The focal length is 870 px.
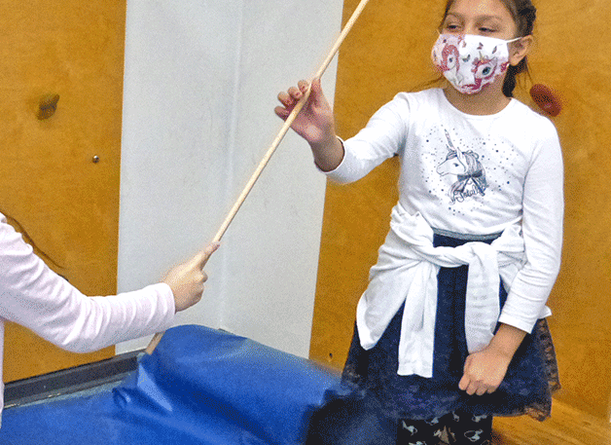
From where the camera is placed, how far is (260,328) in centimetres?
287

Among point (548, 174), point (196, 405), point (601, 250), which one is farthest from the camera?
point (196, 405)

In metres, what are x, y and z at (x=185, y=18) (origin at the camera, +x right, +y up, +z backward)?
(-0.37, 0.62, -2.60)

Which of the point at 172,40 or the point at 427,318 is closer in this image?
the point at 427,318

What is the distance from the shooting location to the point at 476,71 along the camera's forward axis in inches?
63.5

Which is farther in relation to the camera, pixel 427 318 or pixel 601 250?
pixel 601 250

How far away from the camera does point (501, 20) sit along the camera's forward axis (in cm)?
163

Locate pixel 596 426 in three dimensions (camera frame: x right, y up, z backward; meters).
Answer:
(0.64, -0.45, -2.01)

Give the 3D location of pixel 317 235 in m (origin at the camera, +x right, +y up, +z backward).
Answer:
(0.03, -0.04, -2.62)

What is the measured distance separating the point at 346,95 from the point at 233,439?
0.99 metres

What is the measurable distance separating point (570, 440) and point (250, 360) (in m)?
0.89

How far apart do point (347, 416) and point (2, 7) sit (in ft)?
4.61

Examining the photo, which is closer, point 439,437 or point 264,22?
point 439,437

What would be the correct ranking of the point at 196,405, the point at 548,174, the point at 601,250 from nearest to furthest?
the point at 548,174 < the point at 601,250 < the point at 196,405

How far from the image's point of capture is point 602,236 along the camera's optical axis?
6.61 ft

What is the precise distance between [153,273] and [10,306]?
180 cm

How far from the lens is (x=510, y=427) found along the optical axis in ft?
6.33

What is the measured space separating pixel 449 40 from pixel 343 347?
1202 millimetres

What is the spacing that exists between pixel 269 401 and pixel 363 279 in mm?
460

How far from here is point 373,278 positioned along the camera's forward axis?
1.81 meters

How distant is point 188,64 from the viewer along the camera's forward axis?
2.66 metres

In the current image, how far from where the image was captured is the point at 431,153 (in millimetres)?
1704

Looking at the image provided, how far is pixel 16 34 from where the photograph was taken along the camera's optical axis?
2.22 meters
